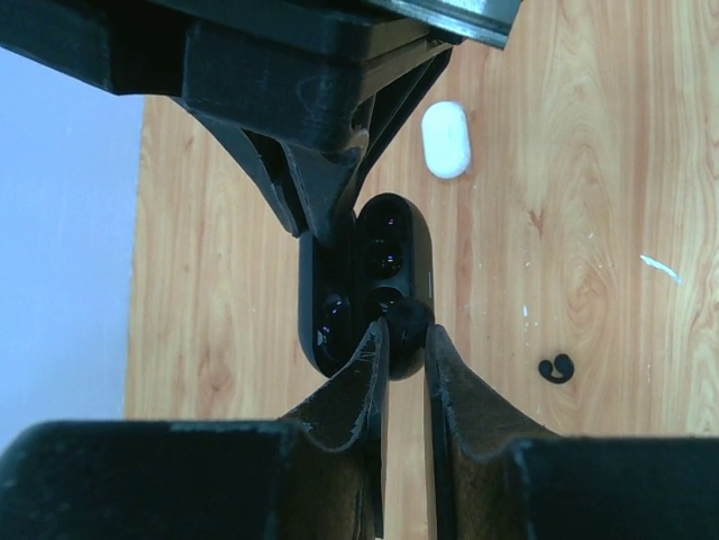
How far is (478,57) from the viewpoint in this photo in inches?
16.66

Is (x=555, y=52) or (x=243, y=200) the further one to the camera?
(x=243, y=200)

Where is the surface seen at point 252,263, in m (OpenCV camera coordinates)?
(-0.114, -0.006, 0.542)

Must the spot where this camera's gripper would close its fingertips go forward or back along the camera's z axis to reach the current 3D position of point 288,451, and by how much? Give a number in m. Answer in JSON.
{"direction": "back", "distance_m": 0.115}

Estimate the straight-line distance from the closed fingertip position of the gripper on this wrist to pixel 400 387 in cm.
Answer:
30.7

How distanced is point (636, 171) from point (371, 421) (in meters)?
0.357

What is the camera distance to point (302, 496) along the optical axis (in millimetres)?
32

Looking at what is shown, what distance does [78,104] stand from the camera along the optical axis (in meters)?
0.592

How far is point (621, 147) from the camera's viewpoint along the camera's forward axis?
35.6 centimetres

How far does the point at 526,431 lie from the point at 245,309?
0.493 metres

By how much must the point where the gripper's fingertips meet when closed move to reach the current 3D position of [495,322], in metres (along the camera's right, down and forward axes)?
(0.100, 0.025, 0.250)

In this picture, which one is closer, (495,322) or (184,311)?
(495,322)

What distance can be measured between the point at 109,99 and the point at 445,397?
0.662m

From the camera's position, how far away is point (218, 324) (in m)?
0.562

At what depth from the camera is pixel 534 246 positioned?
1.268ft

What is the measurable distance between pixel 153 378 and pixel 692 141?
607 millimetres

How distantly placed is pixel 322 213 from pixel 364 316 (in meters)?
0.043

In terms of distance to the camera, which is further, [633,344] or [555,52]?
[555,52]

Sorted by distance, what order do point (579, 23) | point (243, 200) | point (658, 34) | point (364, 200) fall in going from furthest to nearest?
point (243, 200)
point (364, 200)
point (579, 23)
point (658, 34)

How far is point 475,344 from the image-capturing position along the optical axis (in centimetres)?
40.6

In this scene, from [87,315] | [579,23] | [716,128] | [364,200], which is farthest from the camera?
[87,315]

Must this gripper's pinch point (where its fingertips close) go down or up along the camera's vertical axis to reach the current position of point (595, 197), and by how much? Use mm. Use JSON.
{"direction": "up", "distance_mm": 76}

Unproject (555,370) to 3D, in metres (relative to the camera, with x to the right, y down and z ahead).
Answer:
(0.156, 0.080, 0.370)

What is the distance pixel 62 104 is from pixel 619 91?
0.577m

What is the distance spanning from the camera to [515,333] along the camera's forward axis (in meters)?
0.390

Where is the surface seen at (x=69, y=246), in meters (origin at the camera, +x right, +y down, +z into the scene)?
(-0.325, -0.026, 0.583)

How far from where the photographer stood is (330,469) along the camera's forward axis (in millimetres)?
41
